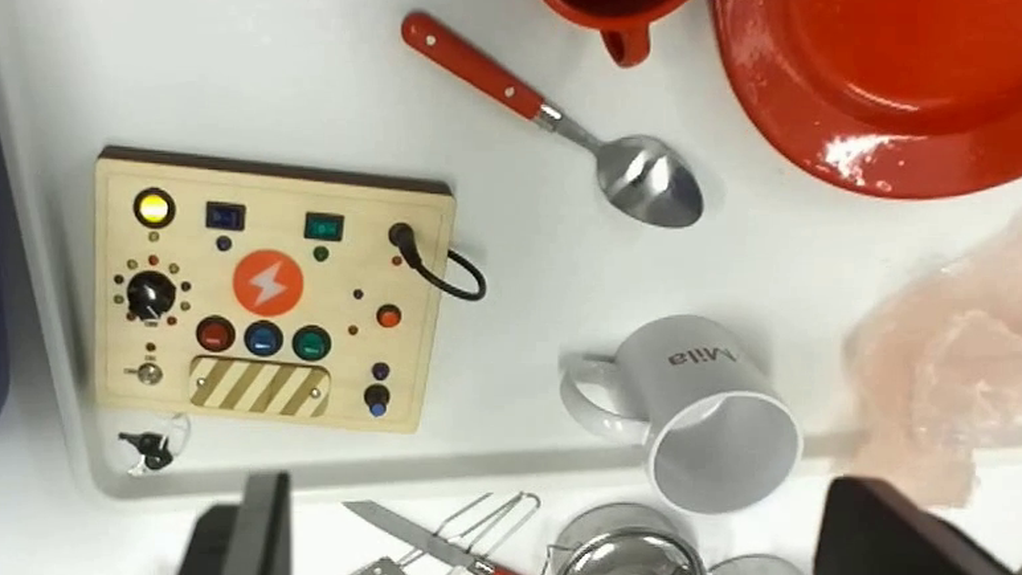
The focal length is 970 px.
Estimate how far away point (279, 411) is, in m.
0.578
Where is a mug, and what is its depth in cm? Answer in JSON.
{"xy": [699, 370], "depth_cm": 53.6}
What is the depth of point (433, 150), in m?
0.543
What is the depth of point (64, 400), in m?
0.587
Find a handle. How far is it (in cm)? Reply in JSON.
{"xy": [446, 48], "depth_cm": 50.6}
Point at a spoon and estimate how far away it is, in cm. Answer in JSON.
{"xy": [646, 180], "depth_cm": 53.7}
